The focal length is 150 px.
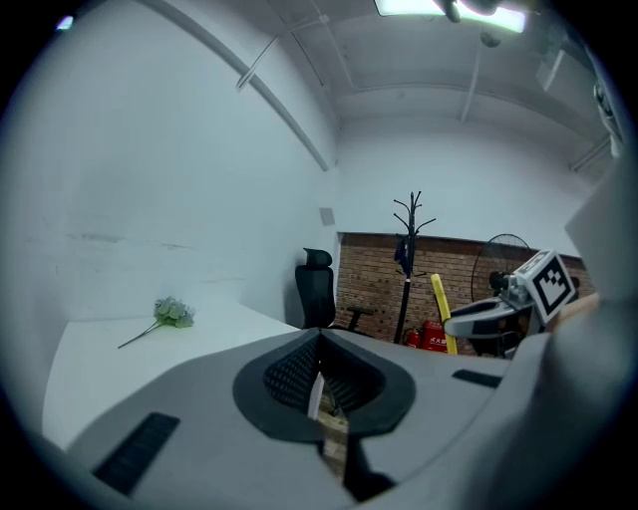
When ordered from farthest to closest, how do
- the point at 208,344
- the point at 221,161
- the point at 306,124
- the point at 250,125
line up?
the point at 306,124
the point at 250,125
the point at 221,161
the point at 208,344

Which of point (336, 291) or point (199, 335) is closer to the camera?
point (199, 335)

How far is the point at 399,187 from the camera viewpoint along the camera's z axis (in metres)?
1.53

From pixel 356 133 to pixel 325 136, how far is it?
0.63m

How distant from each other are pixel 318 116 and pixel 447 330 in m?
2.04

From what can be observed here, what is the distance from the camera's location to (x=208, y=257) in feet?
2.12

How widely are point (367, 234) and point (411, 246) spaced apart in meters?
0.66

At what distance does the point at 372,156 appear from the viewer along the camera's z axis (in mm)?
1676

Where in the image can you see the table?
(90,354)

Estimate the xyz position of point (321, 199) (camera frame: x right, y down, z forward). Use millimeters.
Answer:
(22, -646, 1695)

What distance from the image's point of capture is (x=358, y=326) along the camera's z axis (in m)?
1.76

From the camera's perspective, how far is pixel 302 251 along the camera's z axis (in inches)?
56.82

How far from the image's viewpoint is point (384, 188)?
62.78 inches

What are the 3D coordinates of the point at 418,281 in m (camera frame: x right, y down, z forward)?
(1.124, 0.303, 1.528)

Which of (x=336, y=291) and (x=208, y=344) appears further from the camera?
(x=336, y=291)

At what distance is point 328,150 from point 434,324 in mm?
2356

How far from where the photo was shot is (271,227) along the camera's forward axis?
3.400 feet

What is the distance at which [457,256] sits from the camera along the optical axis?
1.37 metres
